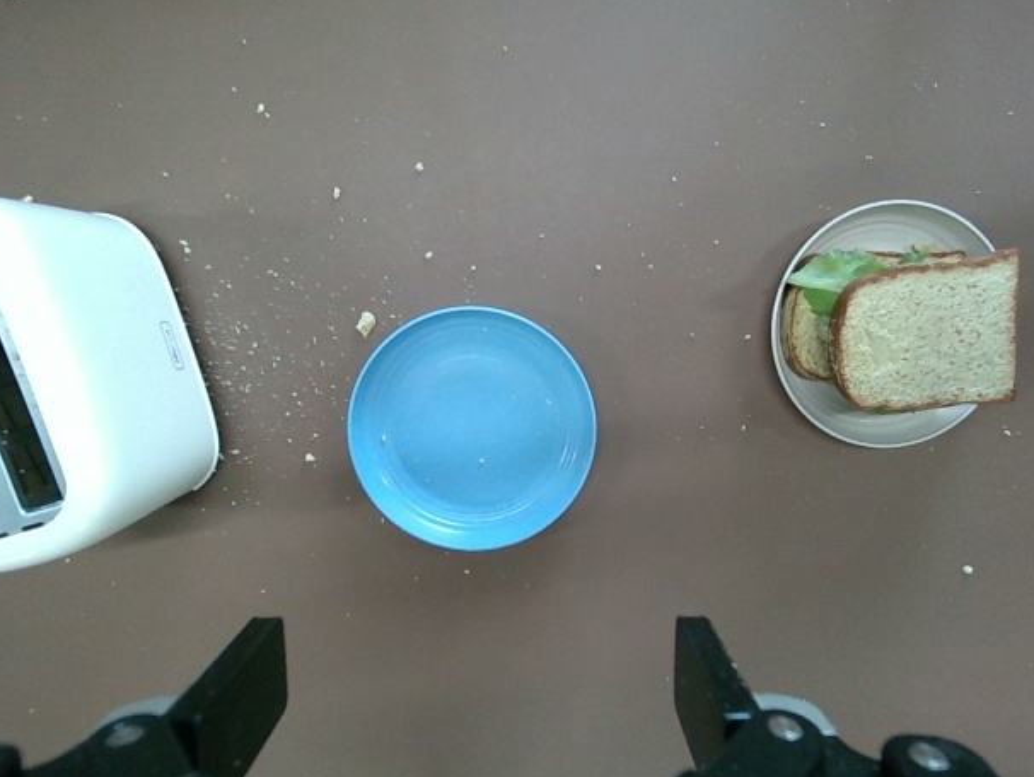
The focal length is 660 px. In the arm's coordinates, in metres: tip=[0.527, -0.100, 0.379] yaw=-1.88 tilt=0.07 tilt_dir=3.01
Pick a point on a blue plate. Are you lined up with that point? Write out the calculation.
Blue plate: at (471, 412)
Spot straight below the gripper: (506, 386)
Offset right in the image ≈ -0.030 m
Offset up in the image ≈ -0.021 m
Image right, in the arm's axes = (cos(yaw), sin(yaw)) = (cos(-1.88), sin(-1.88)) = (-0.304, -0.953)
Image up, in the arm's axes = (-sin(yaw), cos(yaw)) = (0.953, -0.304)
Move = offset right × image right + offset up × image up = -0.030 × (-0.304, -0.953) + (-0.021) × (0.953, -0.304) = (-0.011, 0.035) m
Target = tip + move = (0.527, -0.100) + (-0.011, 0.035) = (0.516, -0.065) m
Distance to move = √((-0.011)² + 0.035²) = 0.037 m
Lined up (within 0.02 m)? 0.037 ≥ 0.02, so no
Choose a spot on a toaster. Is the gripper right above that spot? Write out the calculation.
Toaster: at (96, 432)
Spot straight below the gripper: (506, 386)
Offset right in the image ≈ -0.242 m
Offset up in the image ≈ 0.001 m
Image right, in the arm's axes = (cos(yaw), sin(yaw)) = (cos(-1.88), sin(-1.88)) = (-0.304, -0.953)
Image up, in the arm's axes = (-sin(yaw), cos(yaw)) = (0.953, -0.304)
Move = offset right × image right + offset up × image up = -0.242 × (-0.304, -0.953) + 0.001 × (0.953, -0.304) = (0.075, 0.230) m
Target = tip + move = (0.527, -0.100) + (0.075, 0.230) = (0.602, 0.130) m
Distance to move = √(0.075² + 0.230²) = 0.242 m
Lined up (within 0.02 m)? 0.242 ≥ 0.02, so no
